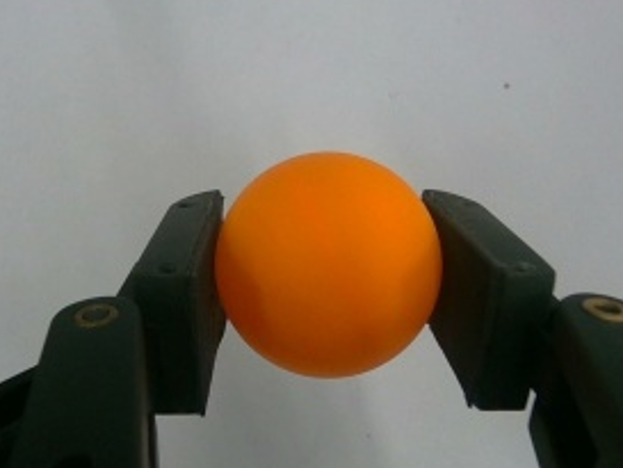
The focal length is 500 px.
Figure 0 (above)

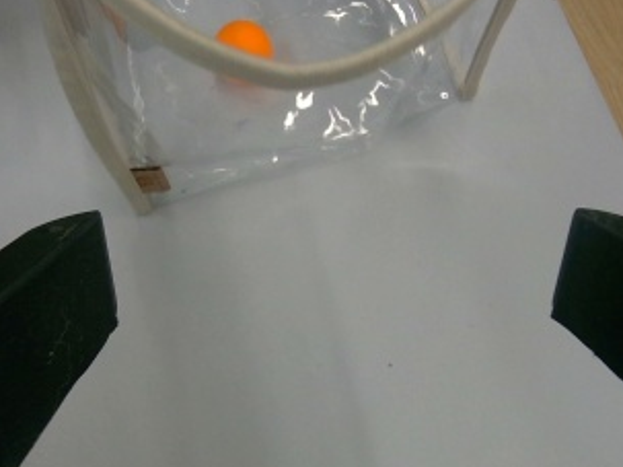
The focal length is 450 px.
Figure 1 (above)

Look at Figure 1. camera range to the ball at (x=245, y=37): 0.300m
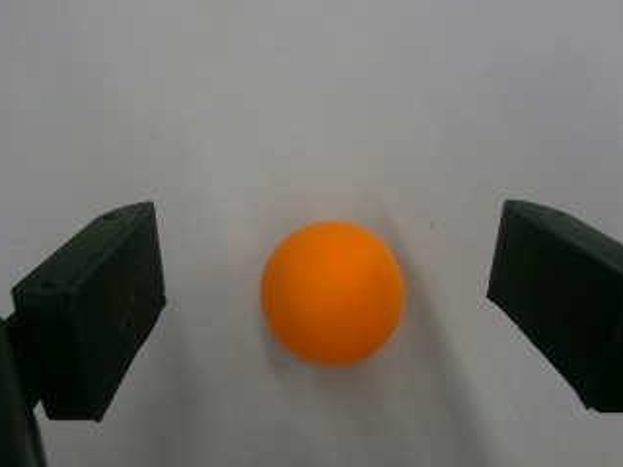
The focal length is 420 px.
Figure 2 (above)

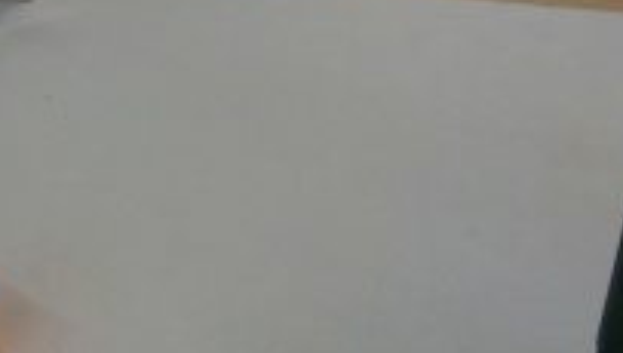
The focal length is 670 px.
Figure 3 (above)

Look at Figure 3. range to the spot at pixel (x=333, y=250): 0.220m
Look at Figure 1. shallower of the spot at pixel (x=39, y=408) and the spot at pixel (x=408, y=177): The spot at pixel (x=39, y=408)
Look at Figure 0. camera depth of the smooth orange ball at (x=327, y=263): 0.086m
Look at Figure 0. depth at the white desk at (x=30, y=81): 0.215m
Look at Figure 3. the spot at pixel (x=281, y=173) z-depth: 0.263m
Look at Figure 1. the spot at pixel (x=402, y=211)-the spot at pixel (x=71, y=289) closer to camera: The spot at pixel (x=71, y=289)
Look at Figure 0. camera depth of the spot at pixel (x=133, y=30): 0.216m
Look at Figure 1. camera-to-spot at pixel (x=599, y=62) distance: 0.332m
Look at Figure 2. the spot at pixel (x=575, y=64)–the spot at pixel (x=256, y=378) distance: 0.161m
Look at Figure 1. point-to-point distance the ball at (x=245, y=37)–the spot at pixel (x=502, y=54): 0.185m
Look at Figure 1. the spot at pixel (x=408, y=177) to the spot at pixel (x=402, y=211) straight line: 0.024m
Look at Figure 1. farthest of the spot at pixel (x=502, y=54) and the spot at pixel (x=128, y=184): The spot at pixel (x=502, y=54)
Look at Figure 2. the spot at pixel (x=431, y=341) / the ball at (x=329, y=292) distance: 0.048m
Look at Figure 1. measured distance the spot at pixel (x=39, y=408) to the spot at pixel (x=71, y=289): 0.019m
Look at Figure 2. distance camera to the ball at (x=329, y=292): 0.111m
